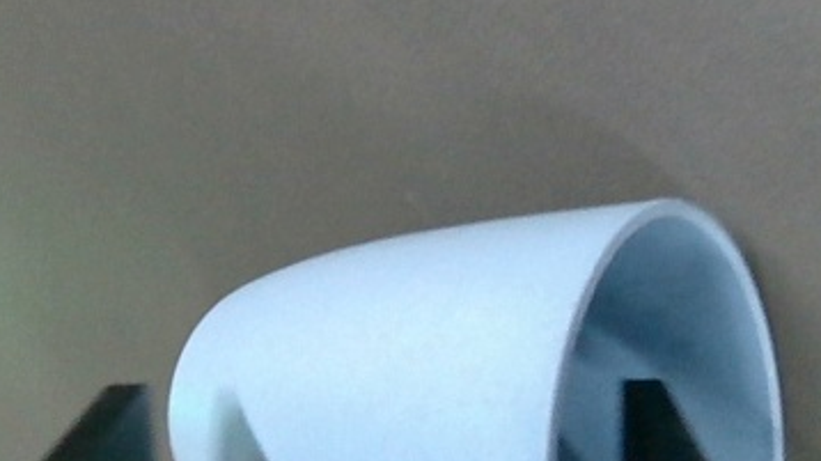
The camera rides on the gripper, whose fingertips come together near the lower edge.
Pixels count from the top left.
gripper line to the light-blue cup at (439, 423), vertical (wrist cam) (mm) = up by 22
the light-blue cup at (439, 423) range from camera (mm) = 125
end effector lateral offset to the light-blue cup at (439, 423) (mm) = right by 10
